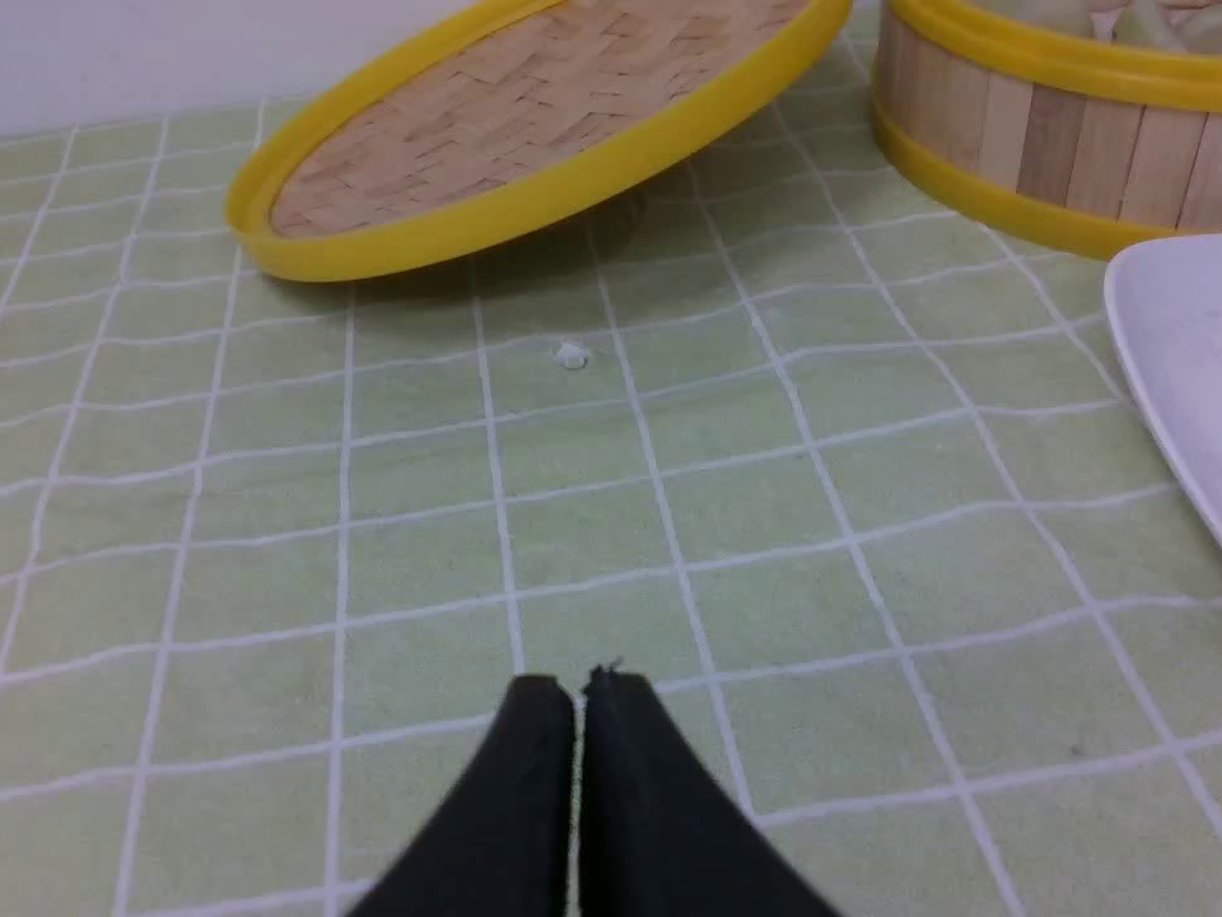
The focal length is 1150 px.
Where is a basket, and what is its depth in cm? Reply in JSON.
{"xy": [1092, 144], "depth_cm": 38.0}
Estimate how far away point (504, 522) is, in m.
0.338
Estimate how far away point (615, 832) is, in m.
0.087
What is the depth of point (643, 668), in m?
0.292
